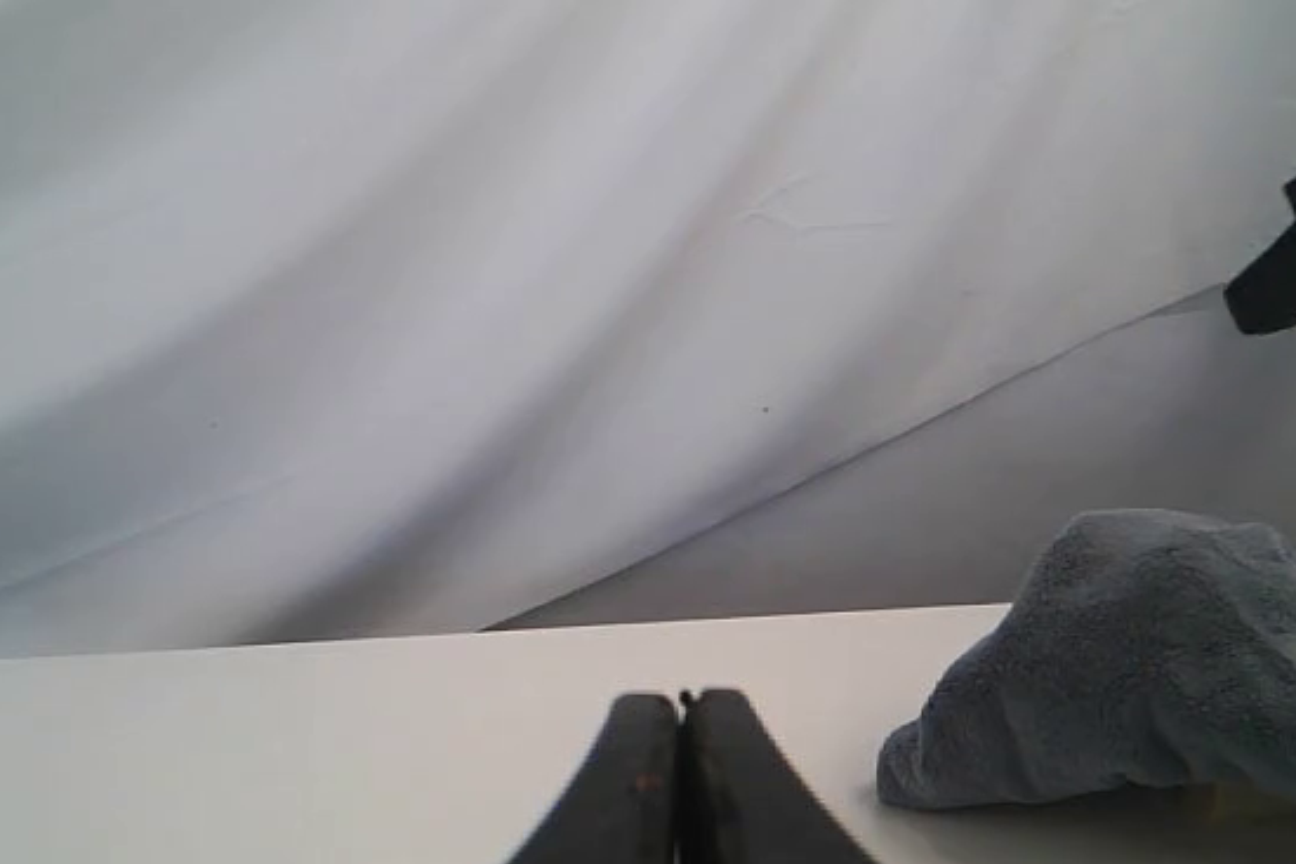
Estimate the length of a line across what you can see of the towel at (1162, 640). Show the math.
Real size ≈ 8.4 cm
Opposite edges: (1153, 788), (1171, 511)
Apparent size = sqrt((1171 - 1153)^2 + (788 - 511)^2) = 278 px
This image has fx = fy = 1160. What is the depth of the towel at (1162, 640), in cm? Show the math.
Depth = focal length * real size / apparent size = 1160 * 8.4 / 278 = 35.1 cm
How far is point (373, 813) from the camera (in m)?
0.447
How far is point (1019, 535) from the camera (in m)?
0.802
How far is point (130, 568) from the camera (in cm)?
68.7
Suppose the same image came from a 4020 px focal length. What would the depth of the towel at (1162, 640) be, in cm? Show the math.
Depth = focal length * real size / apparent size = 4020 * 8.4 / 278 = 121.5 cm
